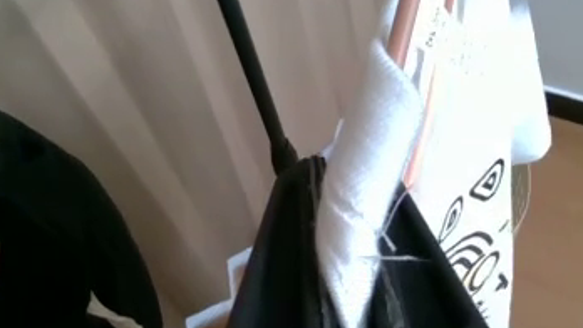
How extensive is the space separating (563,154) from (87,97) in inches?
47.67

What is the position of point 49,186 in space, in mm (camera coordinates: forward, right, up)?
(503, -221, -21)

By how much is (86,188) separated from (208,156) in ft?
1.72

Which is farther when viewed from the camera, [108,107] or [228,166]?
[228,166]

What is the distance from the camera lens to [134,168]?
3.206ft

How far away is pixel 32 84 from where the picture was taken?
76.4 centimetres

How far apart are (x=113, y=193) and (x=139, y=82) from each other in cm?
20.3

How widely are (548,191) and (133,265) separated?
114.8cm

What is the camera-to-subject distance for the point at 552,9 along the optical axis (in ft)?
4.25

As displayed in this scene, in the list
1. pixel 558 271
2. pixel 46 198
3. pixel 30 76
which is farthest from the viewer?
pixel 558 271

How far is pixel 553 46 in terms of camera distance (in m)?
1.36

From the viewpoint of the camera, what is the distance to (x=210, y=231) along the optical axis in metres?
1.24

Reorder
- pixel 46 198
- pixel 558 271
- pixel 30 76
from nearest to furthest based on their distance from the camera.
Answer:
pixel 46 198 < pixel 30 76 < pixel 558 271

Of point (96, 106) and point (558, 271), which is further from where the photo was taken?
point (558, 271)

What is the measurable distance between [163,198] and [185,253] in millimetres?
191

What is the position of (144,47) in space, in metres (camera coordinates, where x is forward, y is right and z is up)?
(0.881, -0.231, 0.183)

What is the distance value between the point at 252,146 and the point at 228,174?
0.08 metres

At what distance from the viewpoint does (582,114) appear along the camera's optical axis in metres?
1.46

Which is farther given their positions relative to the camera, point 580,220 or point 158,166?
point 580,220

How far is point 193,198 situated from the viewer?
3.743ft

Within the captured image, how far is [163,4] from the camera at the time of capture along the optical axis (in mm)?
871

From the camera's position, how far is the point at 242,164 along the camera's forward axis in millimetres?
1221

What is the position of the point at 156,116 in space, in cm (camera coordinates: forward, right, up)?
(96.4, -23.4, 8.3)
